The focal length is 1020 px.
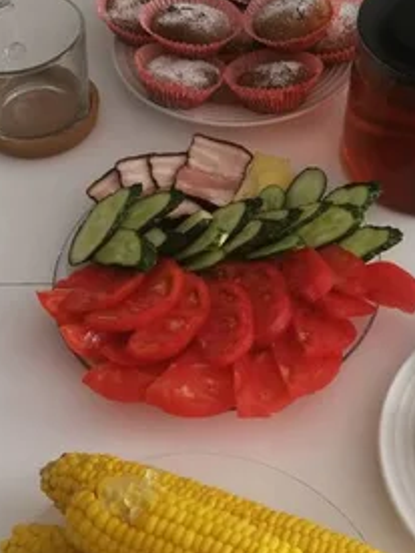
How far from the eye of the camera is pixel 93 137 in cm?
120

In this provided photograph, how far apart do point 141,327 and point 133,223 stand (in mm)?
125

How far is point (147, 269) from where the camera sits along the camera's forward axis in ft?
3.19

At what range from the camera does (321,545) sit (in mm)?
736

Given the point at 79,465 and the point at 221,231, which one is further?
the point at 221,231

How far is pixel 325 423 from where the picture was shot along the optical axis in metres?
0.92

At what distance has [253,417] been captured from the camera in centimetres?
91

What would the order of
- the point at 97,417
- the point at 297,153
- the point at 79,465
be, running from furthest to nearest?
the point at 297,153 > the point at 97,417 > the point at 79,465

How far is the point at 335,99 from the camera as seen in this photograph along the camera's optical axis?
3.95ft

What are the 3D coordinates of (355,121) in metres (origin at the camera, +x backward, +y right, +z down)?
(-1.06, 0.16, -0.16)

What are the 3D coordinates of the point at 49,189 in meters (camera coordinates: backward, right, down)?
(-1.15, -0.17, -0.10)

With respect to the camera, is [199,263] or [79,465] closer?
[79,465]

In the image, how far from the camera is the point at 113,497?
2.46 ft

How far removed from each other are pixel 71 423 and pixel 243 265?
220 mm

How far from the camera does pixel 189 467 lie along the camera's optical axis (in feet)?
2.84

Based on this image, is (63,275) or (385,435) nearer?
(385,435)

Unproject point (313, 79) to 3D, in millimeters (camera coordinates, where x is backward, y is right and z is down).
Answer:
(-1159, 121, -225)

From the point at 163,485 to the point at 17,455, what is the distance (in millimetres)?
202

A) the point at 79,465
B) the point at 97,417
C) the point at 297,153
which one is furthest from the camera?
the point at 297,153

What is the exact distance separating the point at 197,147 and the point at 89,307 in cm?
25

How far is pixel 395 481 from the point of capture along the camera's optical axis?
33.0 inches

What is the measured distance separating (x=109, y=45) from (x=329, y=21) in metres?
0.29

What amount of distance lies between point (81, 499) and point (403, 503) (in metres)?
0.26
